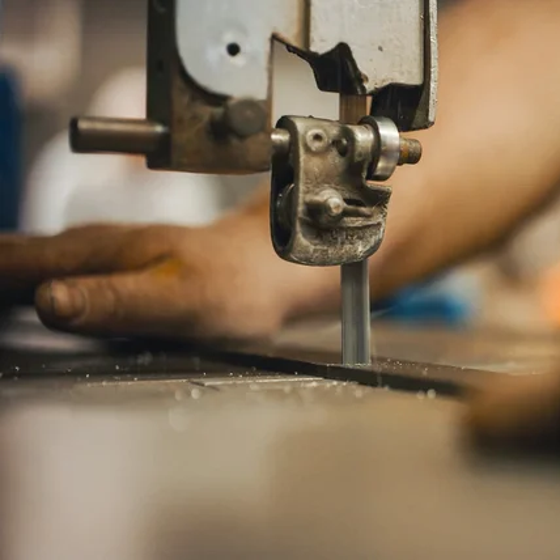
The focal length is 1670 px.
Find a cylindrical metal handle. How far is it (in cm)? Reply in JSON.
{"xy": [115, 135], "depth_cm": 69.8}
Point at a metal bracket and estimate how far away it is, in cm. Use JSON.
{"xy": [325, 192], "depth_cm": 75.1}
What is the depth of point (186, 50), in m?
0.70
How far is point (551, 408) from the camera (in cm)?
59.6
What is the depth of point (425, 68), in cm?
76.7
